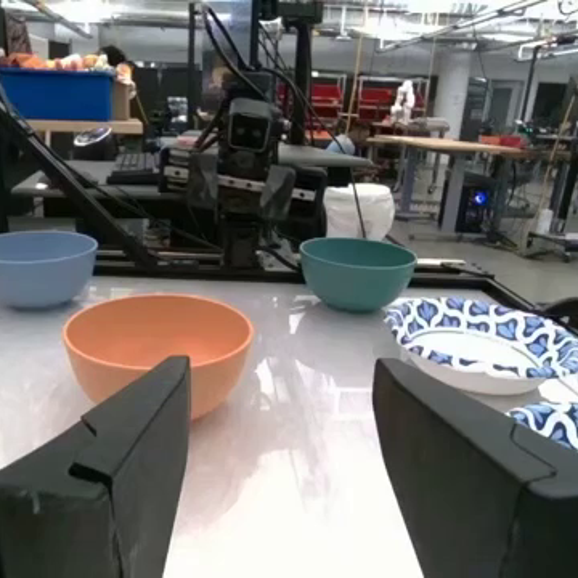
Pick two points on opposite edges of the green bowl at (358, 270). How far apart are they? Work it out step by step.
Real span ~ 13.4 cm
Edges: (304, 275), (411, 275)
Span in the image = 411 - 304 = 107 px
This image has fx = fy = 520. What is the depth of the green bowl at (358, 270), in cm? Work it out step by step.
Distance from the camera = focal length * real span / span in the image = 520 * 13.4 / 107 = 65.1 cm
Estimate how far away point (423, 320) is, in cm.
58.7
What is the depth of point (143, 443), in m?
0.071
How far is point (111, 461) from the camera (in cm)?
6.3
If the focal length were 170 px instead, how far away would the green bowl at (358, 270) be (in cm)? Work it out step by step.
Distance from the camera = focal length * real span / span in the image = 170 * 13.4 / 107 = 21.3 cm
